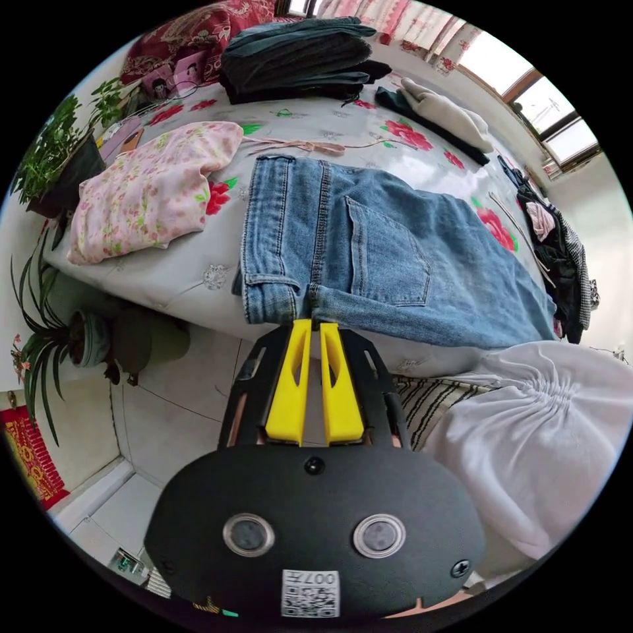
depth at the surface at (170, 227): 168 mm
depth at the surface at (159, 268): 191 mm
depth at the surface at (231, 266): 205 mm
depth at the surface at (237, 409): 66 mm
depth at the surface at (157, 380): 833 mm
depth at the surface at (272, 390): 75 mm
